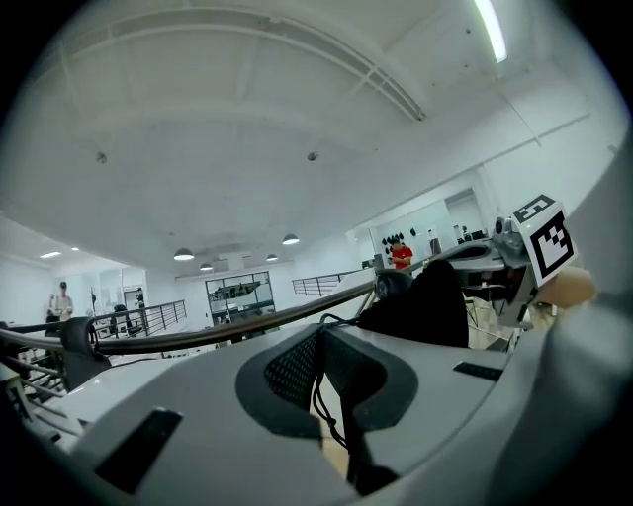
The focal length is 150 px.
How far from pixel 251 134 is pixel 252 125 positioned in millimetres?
187

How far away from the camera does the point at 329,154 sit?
2.898m

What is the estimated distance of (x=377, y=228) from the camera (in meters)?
5.229

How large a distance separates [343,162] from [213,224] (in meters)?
4.062

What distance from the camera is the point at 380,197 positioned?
3045 mm

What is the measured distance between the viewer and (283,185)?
135.95 inches

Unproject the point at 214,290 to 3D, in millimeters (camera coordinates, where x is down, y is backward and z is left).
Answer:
(1741, -5845, 4727)

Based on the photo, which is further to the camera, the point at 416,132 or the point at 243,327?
the point at 416,132

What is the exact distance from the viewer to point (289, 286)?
6810 mm

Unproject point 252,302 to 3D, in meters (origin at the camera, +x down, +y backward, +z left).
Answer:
(2.353, -6.318, 3.022)

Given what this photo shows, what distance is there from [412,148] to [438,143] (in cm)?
50.5

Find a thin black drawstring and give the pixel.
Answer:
[321,407]

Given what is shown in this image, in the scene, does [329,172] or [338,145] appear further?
[329,172]

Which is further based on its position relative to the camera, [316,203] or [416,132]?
[316,203]

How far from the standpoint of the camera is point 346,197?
3751 mm

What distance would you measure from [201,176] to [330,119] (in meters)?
2.670

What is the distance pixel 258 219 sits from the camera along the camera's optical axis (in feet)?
14.952

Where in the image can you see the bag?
(420, 306)

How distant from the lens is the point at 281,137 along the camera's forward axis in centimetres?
221.7
